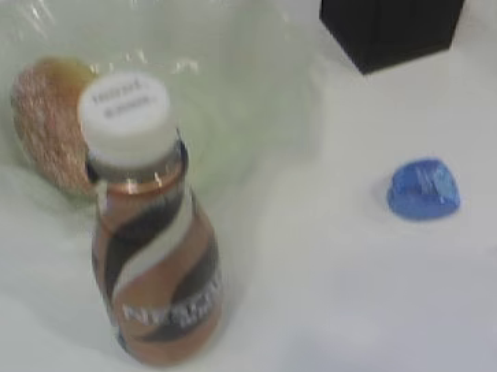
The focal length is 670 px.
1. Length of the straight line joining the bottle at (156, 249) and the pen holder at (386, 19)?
26.9 cm
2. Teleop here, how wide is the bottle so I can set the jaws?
4.3 cm
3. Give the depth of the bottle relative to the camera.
26.8 cm
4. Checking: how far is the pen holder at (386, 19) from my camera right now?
44.4 cm
